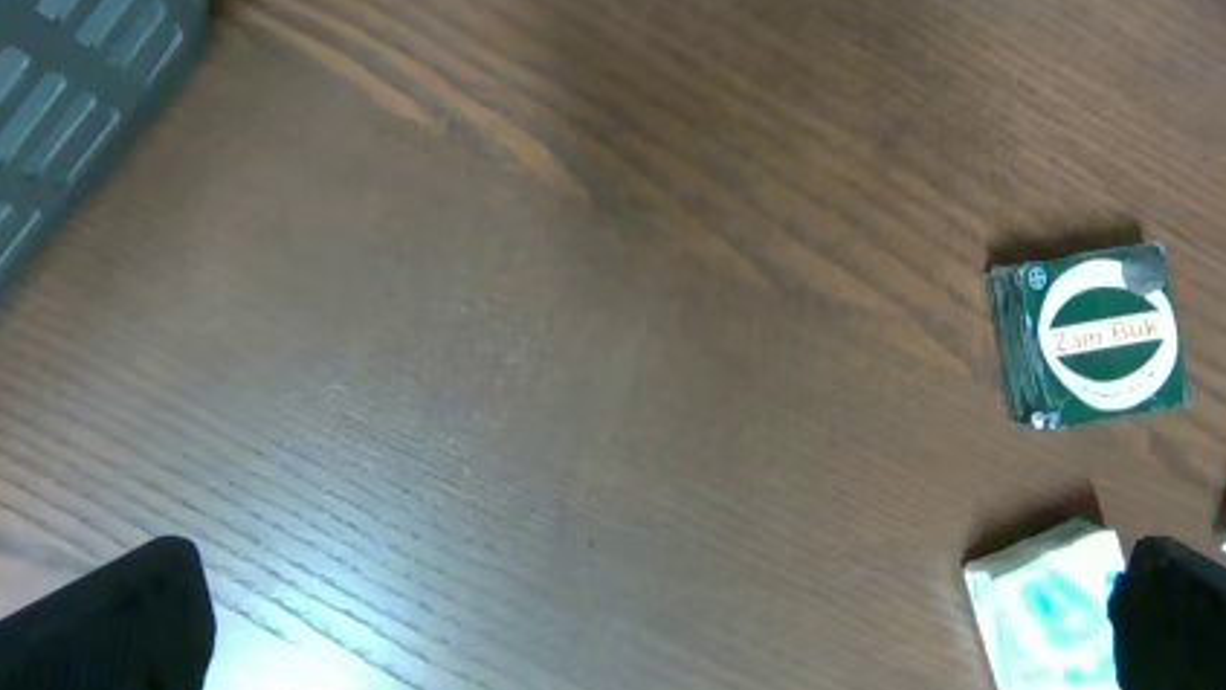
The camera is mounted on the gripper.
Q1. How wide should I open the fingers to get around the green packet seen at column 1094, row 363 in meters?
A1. about 0.063 metres

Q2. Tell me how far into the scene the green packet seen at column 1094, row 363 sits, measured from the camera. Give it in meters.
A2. about 0.343 metres

